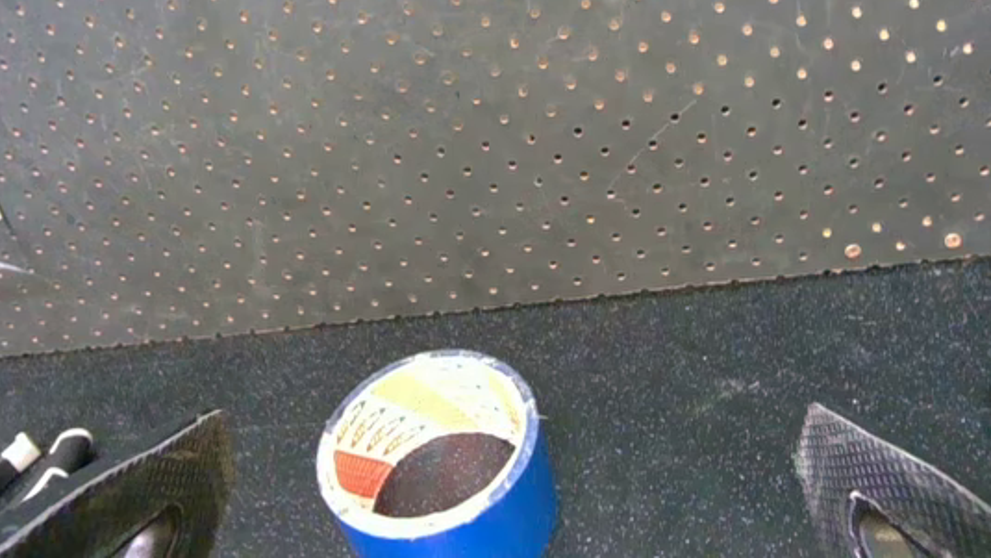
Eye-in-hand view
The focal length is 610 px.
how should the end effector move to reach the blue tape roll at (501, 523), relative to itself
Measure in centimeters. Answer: 0.7 centimetres to the left, 11.7 centimetres down, 6.4 centimetres forward
